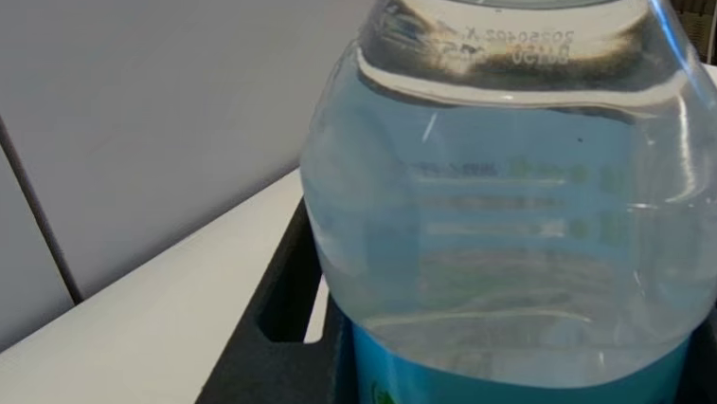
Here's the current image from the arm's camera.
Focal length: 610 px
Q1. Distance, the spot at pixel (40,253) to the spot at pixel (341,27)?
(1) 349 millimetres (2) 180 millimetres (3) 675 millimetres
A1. 2

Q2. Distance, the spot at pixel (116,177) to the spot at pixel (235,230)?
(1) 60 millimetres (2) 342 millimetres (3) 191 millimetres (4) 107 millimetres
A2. 1

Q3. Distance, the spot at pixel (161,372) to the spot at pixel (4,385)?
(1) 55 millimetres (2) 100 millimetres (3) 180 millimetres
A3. 1

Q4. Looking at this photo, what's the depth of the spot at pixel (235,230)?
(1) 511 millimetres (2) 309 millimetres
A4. 2

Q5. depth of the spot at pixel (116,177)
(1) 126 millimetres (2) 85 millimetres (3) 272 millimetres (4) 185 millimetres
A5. 3

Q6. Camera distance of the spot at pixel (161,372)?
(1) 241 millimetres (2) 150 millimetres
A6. 1

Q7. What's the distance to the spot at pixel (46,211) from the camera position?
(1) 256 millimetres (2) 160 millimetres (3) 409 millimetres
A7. 1

